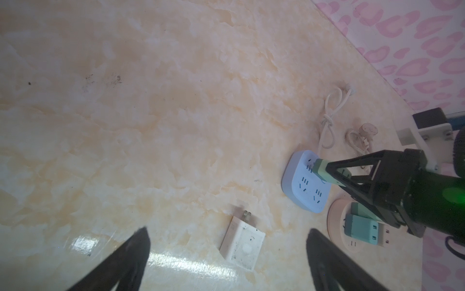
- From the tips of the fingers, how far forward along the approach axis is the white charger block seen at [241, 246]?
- 3.7 inches.
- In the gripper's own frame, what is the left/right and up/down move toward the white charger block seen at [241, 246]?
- Shift it 1.0 inches right and 5.8 inches down.
